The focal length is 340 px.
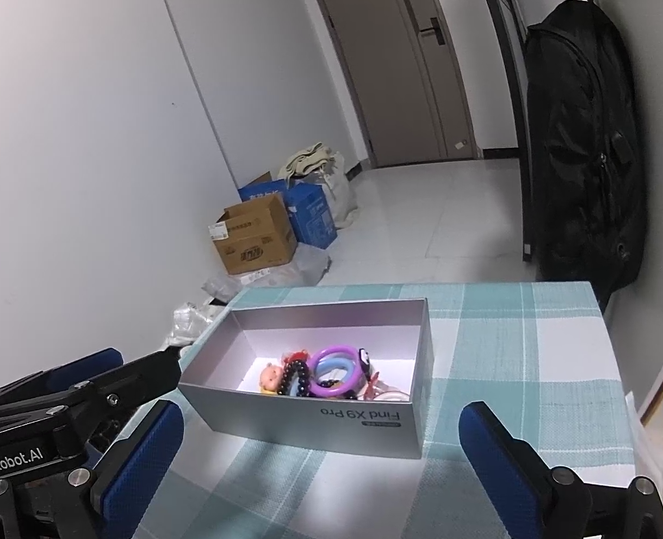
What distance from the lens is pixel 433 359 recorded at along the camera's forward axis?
26.3cm

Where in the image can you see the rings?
(334, 373)

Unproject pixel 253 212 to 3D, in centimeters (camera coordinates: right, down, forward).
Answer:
(-27.8, -20.8, 117.1)

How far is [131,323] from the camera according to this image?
37.81 inches

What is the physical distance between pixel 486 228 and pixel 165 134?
52.27 inches

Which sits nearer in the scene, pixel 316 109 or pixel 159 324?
pixel 159 324

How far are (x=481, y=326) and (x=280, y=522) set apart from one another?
0.763ft

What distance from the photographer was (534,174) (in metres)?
0.49

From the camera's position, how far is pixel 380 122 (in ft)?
7.81

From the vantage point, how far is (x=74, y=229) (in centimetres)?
78.2

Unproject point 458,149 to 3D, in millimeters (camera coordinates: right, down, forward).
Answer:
(931, -903, 2243)

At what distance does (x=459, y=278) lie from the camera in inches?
42.17

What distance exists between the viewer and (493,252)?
1.14 m

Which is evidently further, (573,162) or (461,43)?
(461,43)

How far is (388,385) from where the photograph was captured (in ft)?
0.84

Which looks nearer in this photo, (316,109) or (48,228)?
(48,228)

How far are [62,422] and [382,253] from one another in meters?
1.33

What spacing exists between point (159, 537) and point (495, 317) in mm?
345
